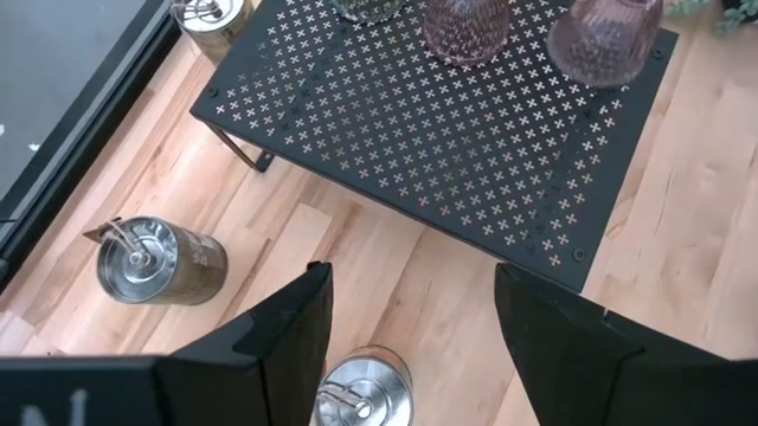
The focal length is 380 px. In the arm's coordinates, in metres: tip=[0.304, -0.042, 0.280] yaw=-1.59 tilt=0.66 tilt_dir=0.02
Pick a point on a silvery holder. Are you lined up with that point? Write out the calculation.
Silvery holder: at (360, 391)
Spot straight below the gripper: (403, 324)
Gap right in the image ≈ -0.034 m
Gap up in the image ≈ -0.052 m
Image right, in the arm's axes = (cos(yaw), sin(yaw)) = (cos(-1.59), sin(-1.59)) = (-0.019, -1.000)
Image up, in the arm's axes = (-sin(yaw), cos(yaw)) = (1.000, -0.019)
Move = gap right · image right + gap up · image up = -0.034 · (-0.019, -1.000) + (-0.052) · (1.000, -0.019) = (-0.051, 0.035) m
New position = tip + move = (0.304, -0.042) + (-0.051, 0.035) = (0.253, -0.007) m
Length of the move = √((-0.051)² + 0.035²) = 0.062 m
Lined up (within 0.02 m)? 0.062 ≥ 0.02, so no
